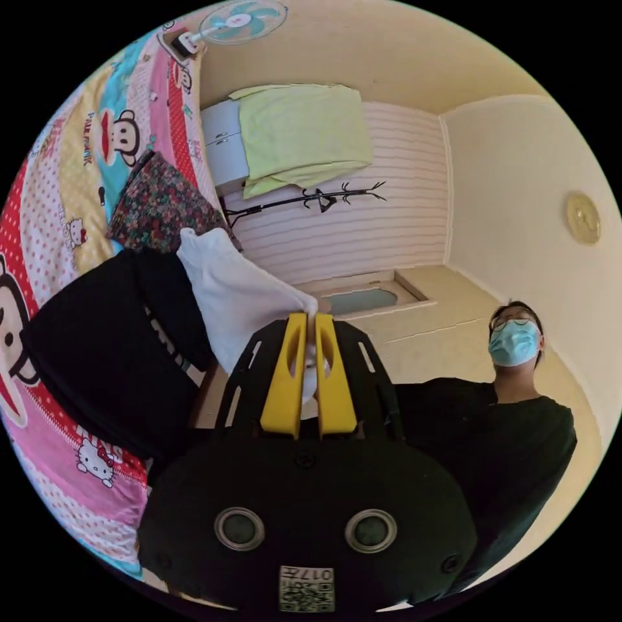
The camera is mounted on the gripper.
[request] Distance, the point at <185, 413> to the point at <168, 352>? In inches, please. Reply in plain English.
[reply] The distance of the point at <185, 413> from the point at <168, 352> is about 6.7 in.
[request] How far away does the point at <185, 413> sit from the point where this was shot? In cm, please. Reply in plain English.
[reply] The distance between the lens and the point at <185, 413> is 38.1 cm.
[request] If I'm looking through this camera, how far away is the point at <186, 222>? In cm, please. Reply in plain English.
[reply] The distance from the camera to the point at <186, 222> is 51.9 cm.
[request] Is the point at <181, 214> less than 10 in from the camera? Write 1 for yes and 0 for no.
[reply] 0
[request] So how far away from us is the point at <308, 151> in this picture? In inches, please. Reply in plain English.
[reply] The distance between the lens and the point at <308, 151> is 41.2 in.
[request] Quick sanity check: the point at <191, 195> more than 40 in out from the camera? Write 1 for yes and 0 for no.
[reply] 0
